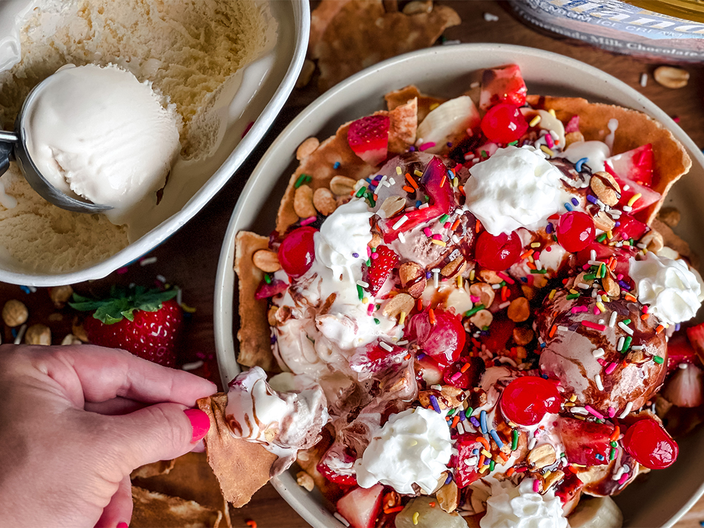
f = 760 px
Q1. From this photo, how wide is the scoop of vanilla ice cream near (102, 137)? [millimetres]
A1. 55 mm

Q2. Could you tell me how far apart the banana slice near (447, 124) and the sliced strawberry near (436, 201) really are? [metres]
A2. Straight line: 0.046 m.

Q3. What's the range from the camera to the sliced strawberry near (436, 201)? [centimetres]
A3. 28.8 cm, roughly.

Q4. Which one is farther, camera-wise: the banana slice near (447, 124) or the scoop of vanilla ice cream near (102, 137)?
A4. The banana slice is the farther one.

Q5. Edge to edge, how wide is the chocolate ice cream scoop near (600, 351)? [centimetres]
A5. Something like 5.3 cm.

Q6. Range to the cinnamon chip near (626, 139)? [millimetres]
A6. About 319 mm.

